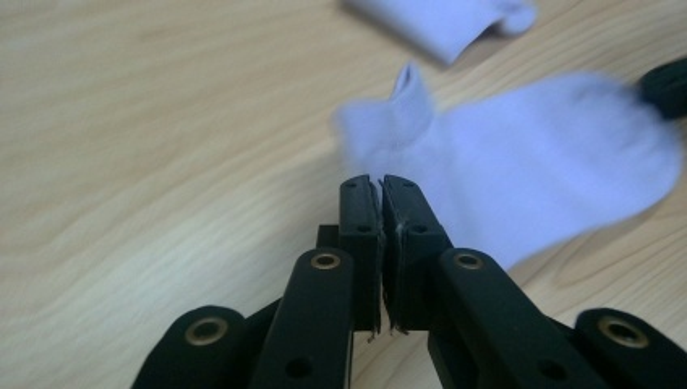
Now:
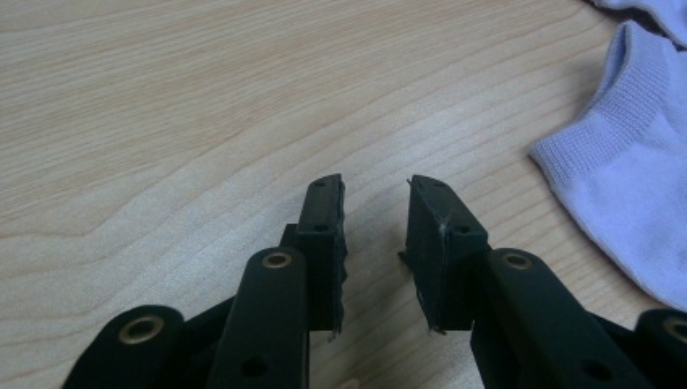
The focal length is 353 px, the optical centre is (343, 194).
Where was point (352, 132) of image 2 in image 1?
[259, 156]
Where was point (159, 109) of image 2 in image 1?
[102, 146]
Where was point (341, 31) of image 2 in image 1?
[254, 78]
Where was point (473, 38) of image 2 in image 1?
[360, 78]
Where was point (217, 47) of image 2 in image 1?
[152, 95]
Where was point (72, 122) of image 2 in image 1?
[26, 160]
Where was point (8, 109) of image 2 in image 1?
out of view
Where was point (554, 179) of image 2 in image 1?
hidden
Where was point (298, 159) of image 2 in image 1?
[215, 180]
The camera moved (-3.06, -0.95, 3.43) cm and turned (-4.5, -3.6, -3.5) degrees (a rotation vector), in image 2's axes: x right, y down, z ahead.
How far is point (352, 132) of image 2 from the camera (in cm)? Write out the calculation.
In image 1: (259, 156)
Lens distortion: small
Without the rotation = (259, 156) rotated by (4.5, 3.6, 3.5) degrees = (285, 124)
Shift in x = 285 - 352 = -67 px
Pixels from centre = 285 - 343 = -58 px
Depth = (focal length * move right - pixels from centre * move ahead) / shift = (353 * (-3.06) - (-58) * 3.43) / (-67) = (-1080.18 - (-198.94)) / (-67) = -881.24 / (-67) = 13.2 cm
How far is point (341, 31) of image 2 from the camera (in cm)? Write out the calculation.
In image 1: (254, 78)
Lens distortion: small
Without the rotation = (254, 78) rotated by (4.5, 3.6, 3.5) degrees = (283, 44)
Shift in x = 283 - 341 = -58 px
Pixels from centre = 283 - 343 = -60 px
Depth = (focal length * move right - pixels from centre * move ahead) / shift = (353 * (-3.06) - (-60) * 3.43) / (-58) = (-1080.18 - (-205.8)) / (-58) = -874.38 / (-58) = 15.1 cm
